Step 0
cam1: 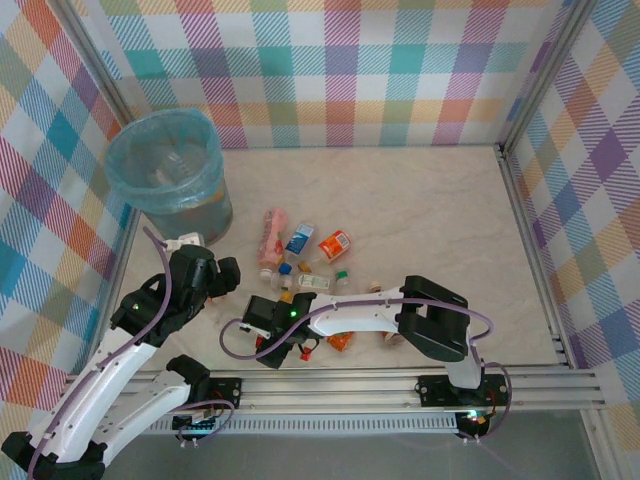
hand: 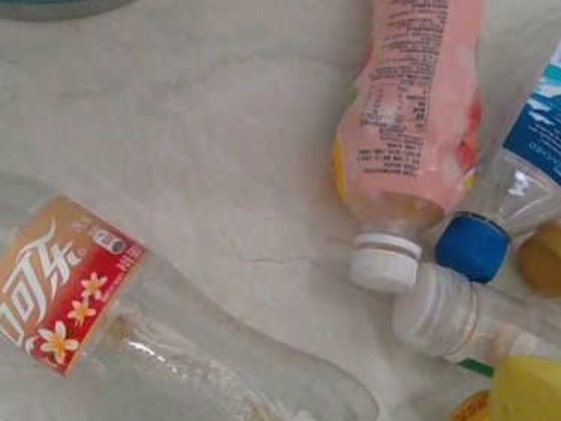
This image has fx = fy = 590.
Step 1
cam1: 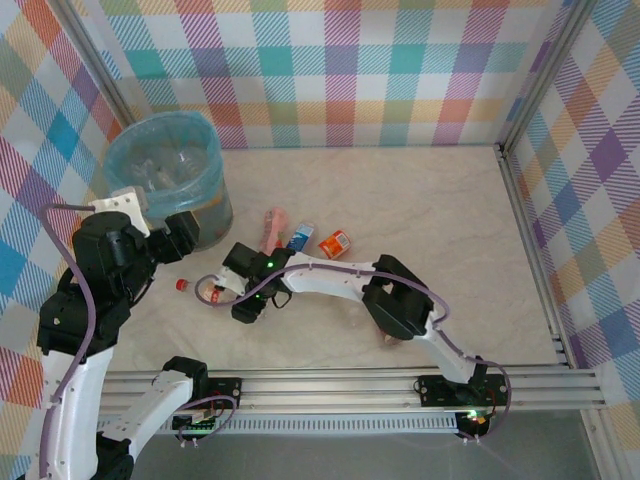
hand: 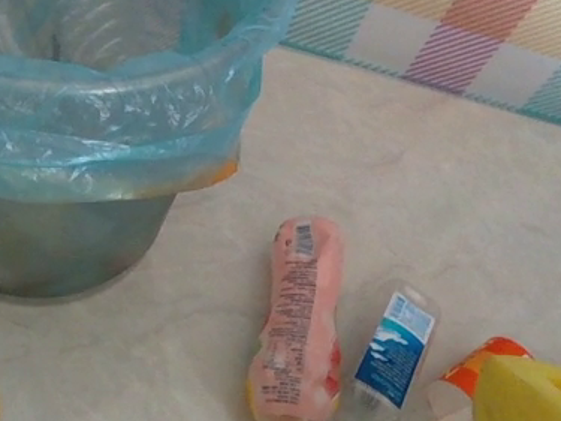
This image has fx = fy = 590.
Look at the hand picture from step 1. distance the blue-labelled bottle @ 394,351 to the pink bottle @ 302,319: 3 inches
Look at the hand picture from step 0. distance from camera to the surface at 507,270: 13 inches
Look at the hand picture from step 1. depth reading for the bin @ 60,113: 9 inches
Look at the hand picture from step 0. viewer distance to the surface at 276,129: 13 inches
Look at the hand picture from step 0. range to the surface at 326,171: 13 inches
